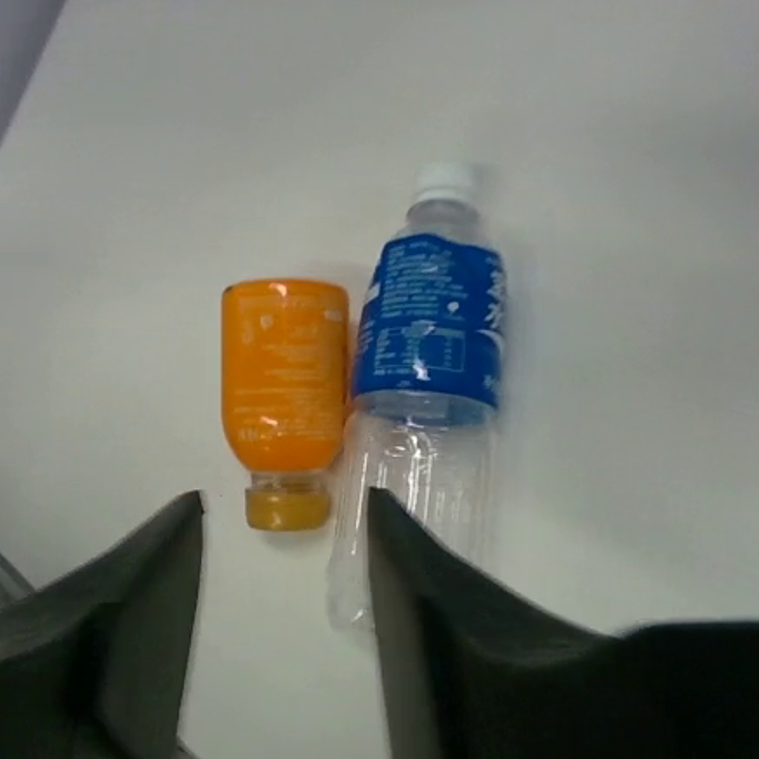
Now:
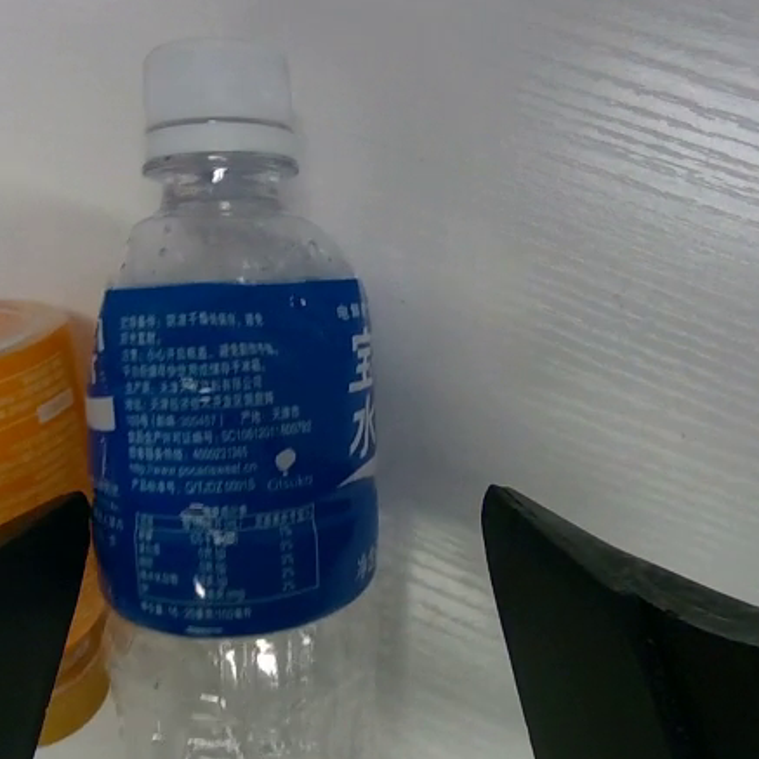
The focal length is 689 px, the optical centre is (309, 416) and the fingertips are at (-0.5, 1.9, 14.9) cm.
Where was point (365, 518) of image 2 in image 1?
[491, 358]
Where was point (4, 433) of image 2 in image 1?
[308, 313]
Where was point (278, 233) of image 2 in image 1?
[463, 230]
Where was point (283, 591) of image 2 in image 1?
[444, 366]
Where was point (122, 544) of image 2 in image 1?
[370, 347]
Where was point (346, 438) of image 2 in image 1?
[484, 311]
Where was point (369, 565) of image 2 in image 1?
[491, 385]
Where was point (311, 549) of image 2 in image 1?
[460, 351]
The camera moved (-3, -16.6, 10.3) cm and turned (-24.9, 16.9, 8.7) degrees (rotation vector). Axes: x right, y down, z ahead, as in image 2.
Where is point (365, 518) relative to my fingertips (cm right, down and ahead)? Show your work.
Match in image 1: (491, 358)
Lens distortion: small
Corrected for the turn = (491, 358) rotated by (24.9, -16.9, -8.7) degrees = (255, 14)
Parallax in y = 14 − 518 = -504 px
Pixels from centre = 14 − 416 = -402 px
Depth = (focal length × move down − pixels from centre × move ahead) / parallax = (689 × (-16.6) − (-402) × 10.3) / (-504) = (-11437.4 − (-4140.6)) / (-504) = -7296.8 / (-504) = 14.5 cm
Right of the camera = (x − centre x) × depth / focal length = (365 − 309) × 14.5 / 689 = 1.2 cm
Down from the camera = (y − centre y) × depth / focal length = (518 − 416) × 14.5 / 689 = 2.1 cm
Offset = (right, down, depth) − fingertips = (1.2, 2.1, 14.5) − (-0.5, 1.9, 14.9) = (1.7, 0.2, -0.4) cm
If I closed now, would that point be between the fingertips? yes
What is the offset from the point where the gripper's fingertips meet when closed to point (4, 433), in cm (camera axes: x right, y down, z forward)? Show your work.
Match in image 1: (308, 313)
Lens distortion: small
Corrected for the turn = (308, 313) rotated by (24.9, -16.9, -8.7) degrees = (28, -36)
Parallax in y = -36 − 433 = -469 px
Pixels from centre = -36 − 416 = -452 px
Depth = (focal length × move down − pixels from centre × move ahead) / parallax = (689 × (-16.6) − (-452) × 10.3) / (-469) = (-11437.4 − (-4655.6)) / (-469) = -6781.8 / (-469) = 14.5 cm
Right of the camera = (x − centre x) × depth / focal length = (4 − 309) × 14.5 / 689 = -6.4 cm
Down from the camera = (y − centre y) × depth / focal length = (433 − 416) × 14.5 / 689 = 0.4 cm
Offset = (right, down, depth) − fingertips = (-6.4, 0.4, 14.5) − (-0.5, 1.9, 14.9) = (-5.9, -1.5, -0.4) cm
If I closed now, would that point be between the fingertips? no
